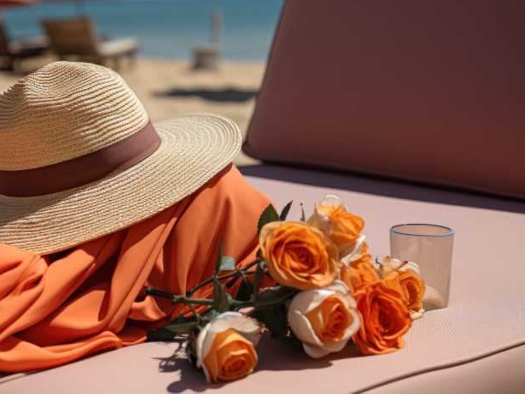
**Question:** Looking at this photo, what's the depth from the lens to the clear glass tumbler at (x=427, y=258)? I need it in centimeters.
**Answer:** 108.2 cm

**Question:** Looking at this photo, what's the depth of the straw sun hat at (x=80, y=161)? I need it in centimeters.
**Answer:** 114.1 cm

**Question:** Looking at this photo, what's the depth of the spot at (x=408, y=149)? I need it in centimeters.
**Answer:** 150.6 cm

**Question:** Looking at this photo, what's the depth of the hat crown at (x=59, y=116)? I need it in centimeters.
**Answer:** 114.1 cm

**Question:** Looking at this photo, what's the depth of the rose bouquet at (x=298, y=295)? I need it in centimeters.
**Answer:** 96.9 cm

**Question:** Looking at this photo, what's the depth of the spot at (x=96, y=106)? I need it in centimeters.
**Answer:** 114.5 cm

